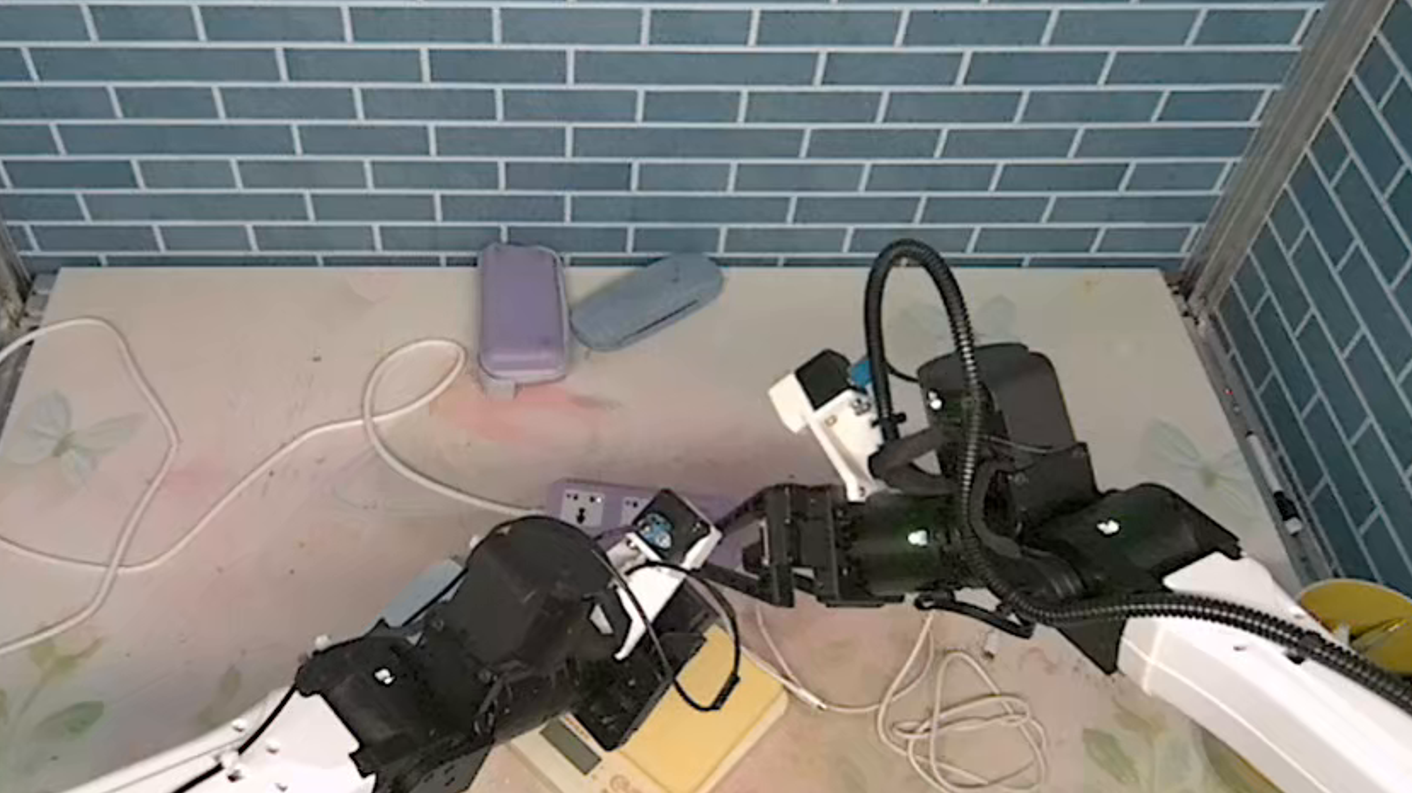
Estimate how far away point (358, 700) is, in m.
0.58
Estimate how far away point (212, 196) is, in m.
1.19
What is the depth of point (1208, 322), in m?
1.28
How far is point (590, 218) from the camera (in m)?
1.22
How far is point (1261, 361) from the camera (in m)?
1.19
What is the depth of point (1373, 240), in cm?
103.1
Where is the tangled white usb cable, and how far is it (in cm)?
(973, 734), 93.1 cm
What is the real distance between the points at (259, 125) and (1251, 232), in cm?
93.9
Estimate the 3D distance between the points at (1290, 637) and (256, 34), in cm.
87.8
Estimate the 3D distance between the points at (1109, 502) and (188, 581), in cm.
71.2
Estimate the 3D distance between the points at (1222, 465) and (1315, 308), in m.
0.16
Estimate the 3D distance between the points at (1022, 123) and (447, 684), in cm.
79.8
